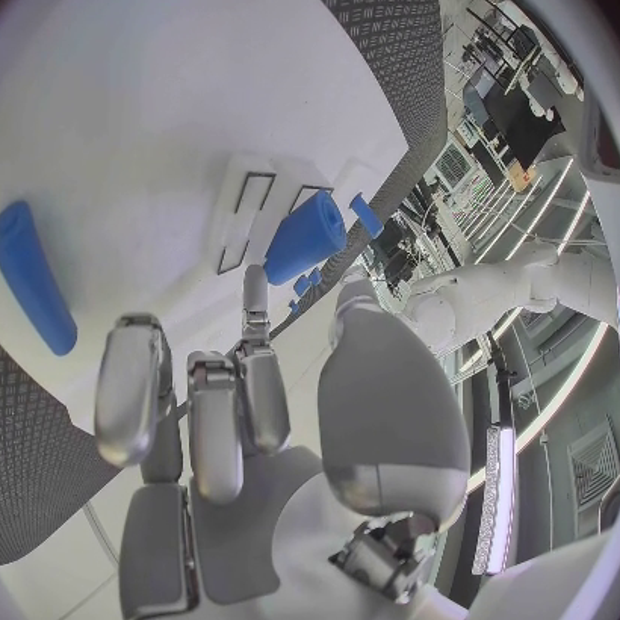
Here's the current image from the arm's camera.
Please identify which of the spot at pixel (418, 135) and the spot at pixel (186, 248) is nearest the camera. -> spot at pixel (186, 248)
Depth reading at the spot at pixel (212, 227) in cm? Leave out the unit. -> 9.9
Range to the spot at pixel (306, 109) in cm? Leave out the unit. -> 8.9
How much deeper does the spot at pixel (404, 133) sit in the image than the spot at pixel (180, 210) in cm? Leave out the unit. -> 13.0
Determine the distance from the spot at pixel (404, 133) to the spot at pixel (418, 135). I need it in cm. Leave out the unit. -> 6.8
